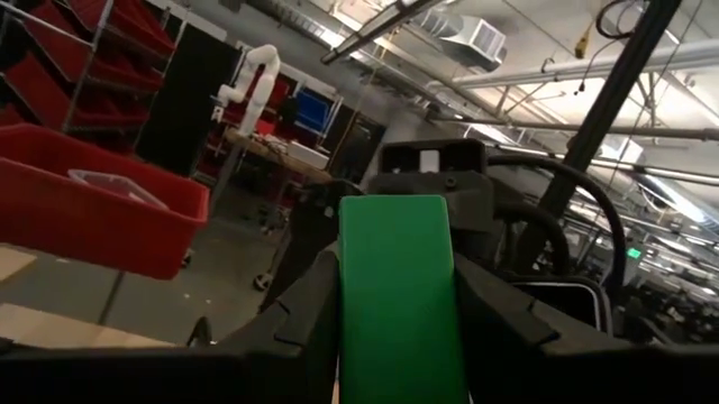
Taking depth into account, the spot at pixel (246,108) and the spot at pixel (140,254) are 1.60 metres apart.
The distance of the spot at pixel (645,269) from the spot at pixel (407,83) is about 4.29 metres.
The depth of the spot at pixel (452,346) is 0.08 metres.
